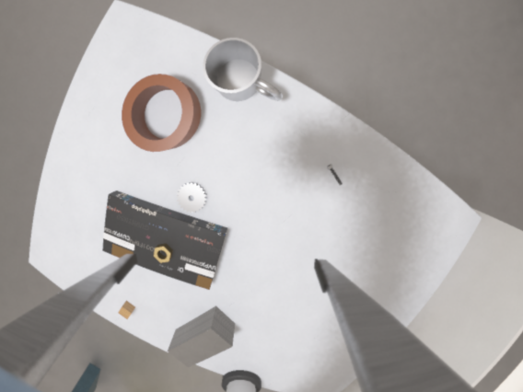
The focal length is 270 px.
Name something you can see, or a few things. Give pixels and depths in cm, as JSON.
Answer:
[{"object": "bolt", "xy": [334, 174], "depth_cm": 39.1}, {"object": "gear", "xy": [194, 192], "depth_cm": 39.3}, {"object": "block", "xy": [202, 337], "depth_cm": 39.7}, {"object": "nut", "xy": [160, 256], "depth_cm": 39.0}, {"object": "mug", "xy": [237, 71], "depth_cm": 35.7}, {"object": "box", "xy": [163, 226], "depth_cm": 38.6}]

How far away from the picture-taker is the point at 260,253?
1.409 feet

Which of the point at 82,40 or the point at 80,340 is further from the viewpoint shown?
the point at 80,340

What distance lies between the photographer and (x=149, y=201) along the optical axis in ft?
1.335

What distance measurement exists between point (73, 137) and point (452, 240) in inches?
29.11

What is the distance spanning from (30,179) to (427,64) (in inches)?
94.56

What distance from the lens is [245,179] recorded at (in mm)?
400

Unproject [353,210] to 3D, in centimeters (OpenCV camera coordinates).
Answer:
(14.8, 2.4, 41.3)

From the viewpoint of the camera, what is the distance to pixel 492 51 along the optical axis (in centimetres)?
104.7

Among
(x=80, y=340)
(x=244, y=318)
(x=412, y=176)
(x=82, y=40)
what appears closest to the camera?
(x=412, y=176)

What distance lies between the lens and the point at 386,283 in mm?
450

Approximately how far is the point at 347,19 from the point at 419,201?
1084 mm

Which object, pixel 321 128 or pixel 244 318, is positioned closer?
pixel 321 128

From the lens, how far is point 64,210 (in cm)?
41.0

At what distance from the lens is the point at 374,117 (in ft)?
3.831

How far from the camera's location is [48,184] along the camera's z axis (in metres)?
0.397

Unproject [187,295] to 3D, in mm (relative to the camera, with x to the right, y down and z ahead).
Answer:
(-134, 180, 449)

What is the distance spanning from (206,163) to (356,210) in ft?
0.816
